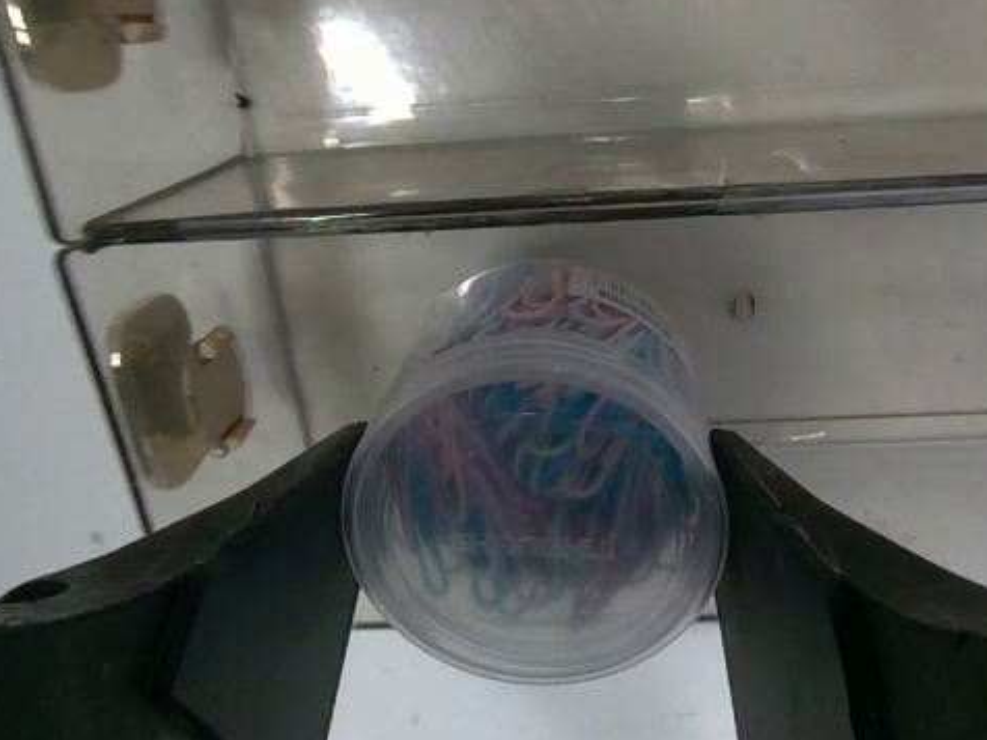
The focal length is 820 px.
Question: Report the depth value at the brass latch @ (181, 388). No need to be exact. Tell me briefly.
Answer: About 15 centimetres from the camera.

